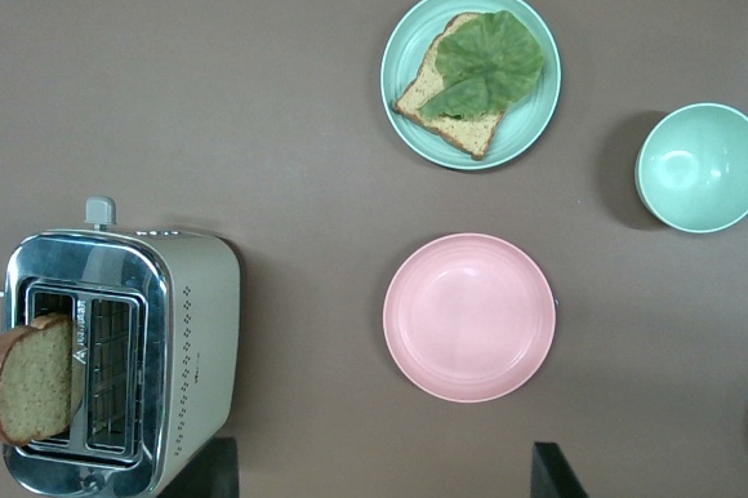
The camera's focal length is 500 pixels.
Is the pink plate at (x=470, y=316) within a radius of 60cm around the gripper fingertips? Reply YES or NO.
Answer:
YES
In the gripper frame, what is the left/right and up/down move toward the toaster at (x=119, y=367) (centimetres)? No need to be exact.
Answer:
Left: 27cm, down: 4cm
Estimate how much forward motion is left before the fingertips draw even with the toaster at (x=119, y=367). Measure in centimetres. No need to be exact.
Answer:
Around 29cm
